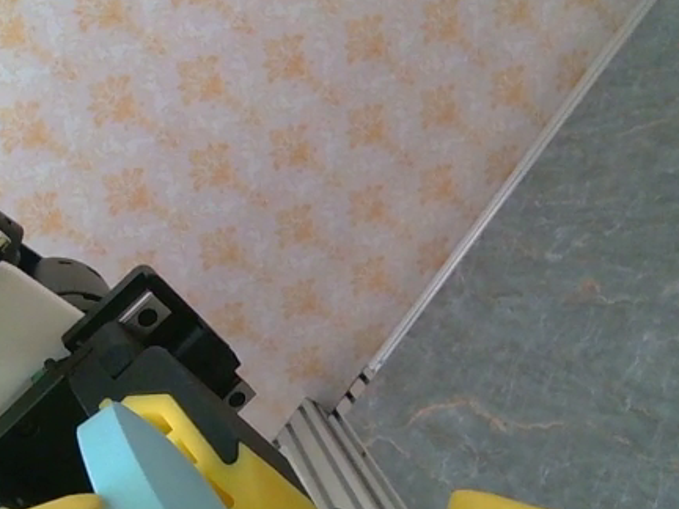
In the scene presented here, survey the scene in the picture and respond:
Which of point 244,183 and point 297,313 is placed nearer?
point 244,183

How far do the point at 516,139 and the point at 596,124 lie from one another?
140 millimetres

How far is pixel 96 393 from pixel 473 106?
700 millimetres

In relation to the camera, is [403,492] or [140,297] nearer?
[140,297]

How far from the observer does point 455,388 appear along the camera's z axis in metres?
0.630

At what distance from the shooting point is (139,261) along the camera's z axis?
681 millimetres

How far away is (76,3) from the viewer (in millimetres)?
582

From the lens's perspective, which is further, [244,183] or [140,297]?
[244,183]

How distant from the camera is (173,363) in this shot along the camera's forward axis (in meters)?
0.147

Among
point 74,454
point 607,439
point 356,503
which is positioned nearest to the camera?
point 74,454

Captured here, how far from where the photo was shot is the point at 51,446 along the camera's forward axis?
0.161m

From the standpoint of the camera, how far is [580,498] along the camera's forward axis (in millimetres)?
473

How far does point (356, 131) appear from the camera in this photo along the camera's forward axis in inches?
28.73

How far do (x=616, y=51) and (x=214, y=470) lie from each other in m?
0.724

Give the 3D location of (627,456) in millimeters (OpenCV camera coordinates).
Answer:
(212, 150, 465)

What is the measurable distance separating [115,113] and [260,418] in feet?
1.398

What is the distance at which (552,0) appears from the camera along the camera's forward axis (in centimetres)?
77.0

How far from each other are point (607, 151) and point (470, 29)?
0.717ft

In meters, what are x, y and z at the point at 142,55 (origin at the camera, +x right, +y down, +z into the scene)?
(-0.201, -0.202, 0.618)

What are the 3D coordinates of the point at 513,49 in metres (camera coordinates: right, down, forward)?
(0.206, -0.245, 0.771)

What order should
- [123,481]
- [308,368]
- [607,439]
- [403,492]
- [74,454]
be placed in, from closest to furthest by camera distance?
[123,481] → [74,454] → [607,439] → [403,492] → [308,368]

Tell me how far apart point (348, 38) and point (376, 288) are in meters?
0.306

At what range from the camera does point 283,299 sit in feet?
2.502
